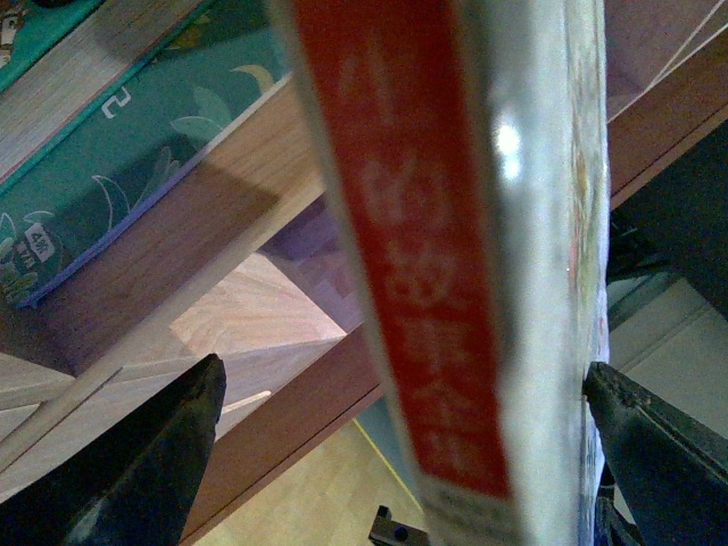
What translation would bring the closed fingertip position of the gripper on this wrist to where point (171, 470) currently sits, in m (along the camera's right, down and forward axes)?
(-0.043, 0.012, -0.023)

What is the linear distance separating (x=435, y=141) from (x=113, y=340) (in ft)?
0.708

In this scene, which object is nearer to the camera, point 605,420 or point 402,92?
point 402,92

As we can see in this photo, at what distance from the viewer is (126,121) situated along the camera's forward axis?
8.95 inches

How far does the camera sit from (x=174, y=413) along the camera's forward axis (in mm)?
79

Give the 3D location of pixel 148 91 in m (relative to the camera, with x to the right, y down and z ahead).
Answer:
(-0.108, -0.094, 0.226)

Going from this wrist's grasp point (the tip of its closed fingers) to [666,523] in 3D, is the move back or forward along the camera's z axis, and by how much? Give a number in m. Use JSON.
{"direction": "back", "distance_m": 0.023}

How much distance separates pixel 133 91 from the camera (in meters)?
0.228

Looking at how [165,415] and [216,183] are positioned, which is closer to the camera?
[165,415]

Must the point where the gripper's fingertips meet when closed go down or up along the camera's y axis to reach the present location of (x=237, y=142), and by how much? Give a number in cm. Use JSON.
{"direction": "up", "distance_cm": 8.7}

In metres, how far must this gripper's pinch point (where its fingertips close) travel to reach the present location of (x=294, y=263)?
0.716

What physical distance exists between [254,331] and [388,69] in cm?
45.3

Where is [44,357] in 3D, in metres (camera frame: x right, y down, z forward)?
(-0.155, 0.038, 0.218)

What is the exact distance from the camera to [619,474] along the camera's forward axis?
3.51 inches

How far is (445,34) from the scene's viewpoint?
6.3 centimetres

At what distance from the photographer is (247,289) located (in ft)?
1.817

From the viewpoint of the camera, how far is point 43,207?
0.230m

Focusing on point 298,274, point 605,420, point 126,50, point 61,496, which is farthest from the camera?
point 298,274

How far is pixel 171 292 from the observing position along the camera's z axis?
0.226m

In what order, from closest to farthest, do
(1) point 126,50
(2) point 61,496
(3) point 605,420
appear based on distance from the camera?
(2) point 61,496 < (3) point 605,420 < (1) point 126,50

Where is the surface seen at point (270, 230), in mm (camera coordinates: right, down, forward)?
(-49, -26, 239)

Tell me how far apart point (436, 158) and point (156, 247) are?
0.193 metres

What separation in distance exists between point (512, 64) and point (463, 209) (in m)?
0.022

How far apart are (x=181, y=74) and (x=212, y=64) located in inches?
0.67

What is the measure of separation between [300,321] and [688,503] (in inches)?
23.41

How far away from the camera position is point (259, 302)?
564 mm
